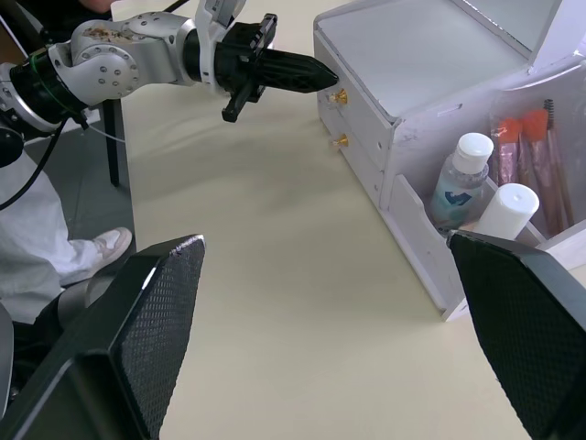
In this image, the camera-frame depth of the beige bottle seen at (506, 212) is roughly 223 mm.
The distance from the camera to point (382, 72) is 304 mm.
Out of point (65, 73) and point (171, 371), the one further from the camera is point (65, 73).
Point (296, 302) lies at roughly 320 mm from the camera.
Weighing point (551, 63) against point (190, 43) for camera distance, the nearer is point (551, 63).
